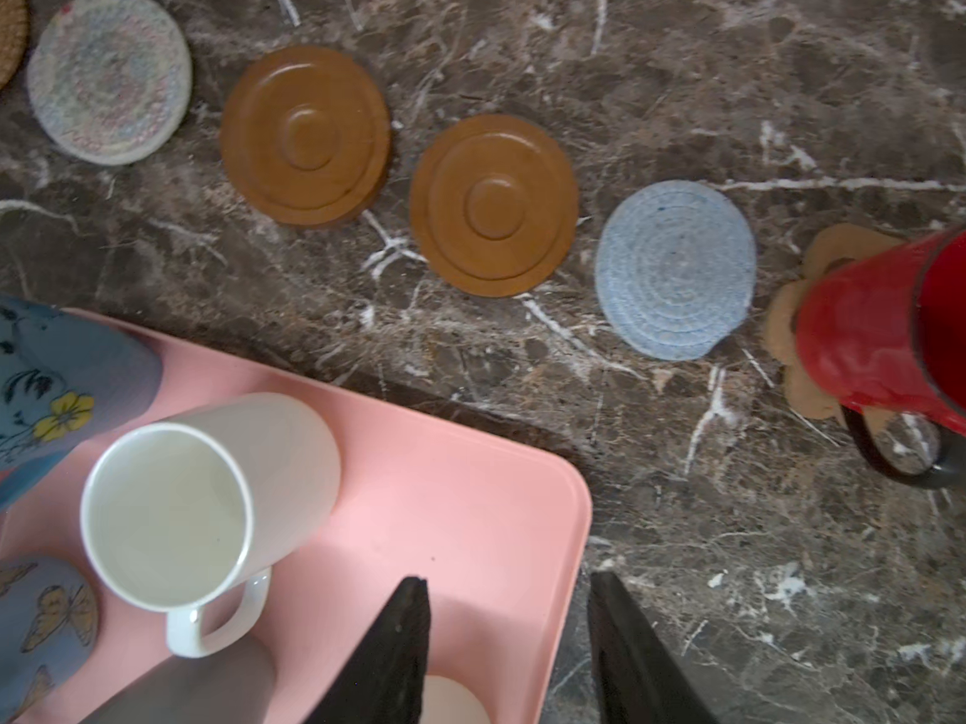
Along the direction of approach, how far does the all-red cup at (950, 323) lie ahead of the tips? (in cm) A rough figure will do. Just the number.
16
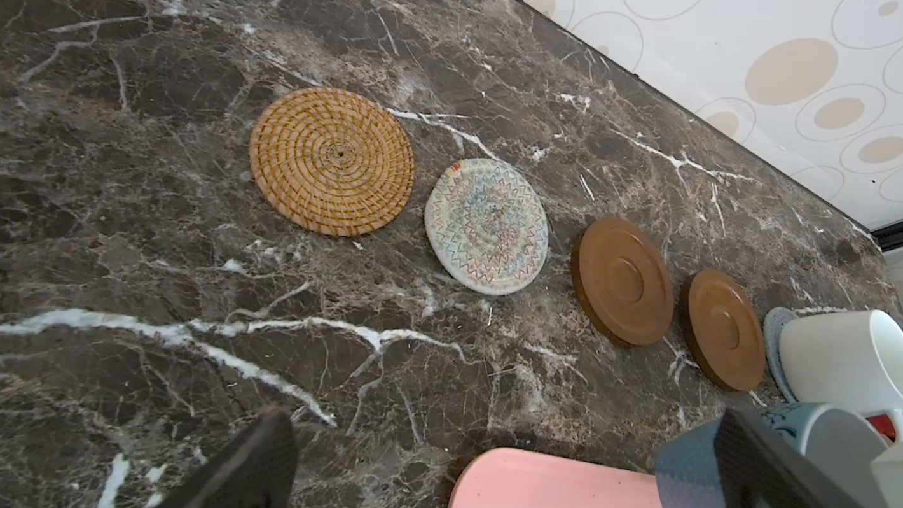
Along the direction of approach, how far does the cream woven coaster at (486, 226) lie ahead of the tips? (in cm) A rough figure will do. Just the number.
22
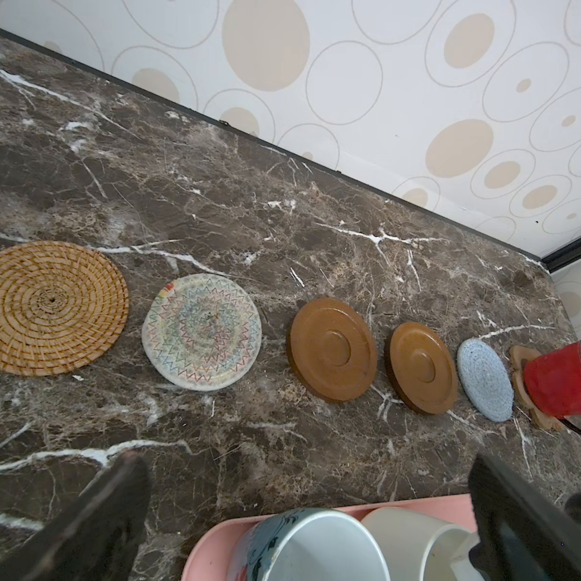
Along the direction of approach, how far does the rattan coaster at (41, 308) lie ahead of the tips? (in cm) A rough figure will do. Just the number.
16
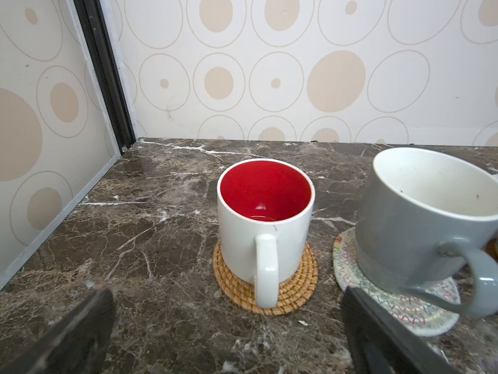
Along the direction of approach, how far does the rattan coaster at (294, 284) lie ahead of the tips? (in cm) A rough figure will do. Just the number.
9
